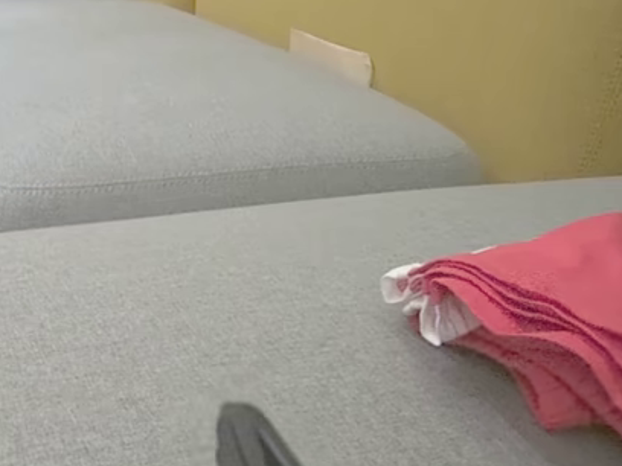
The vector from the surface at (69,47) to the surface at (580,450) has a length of 93.8 cm.
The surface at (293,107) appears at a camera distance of 86.4 cm.
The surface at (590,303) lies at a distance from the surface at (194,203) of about 45.6 cm.
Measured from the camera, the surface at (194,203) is 72.8 cm away.
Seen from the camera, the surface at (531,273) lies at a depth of 34.4 cm.
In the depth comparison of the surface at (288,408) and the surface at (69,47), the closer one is the surface at (288,408).
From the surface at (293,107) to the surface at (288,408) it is 59.6 cm.
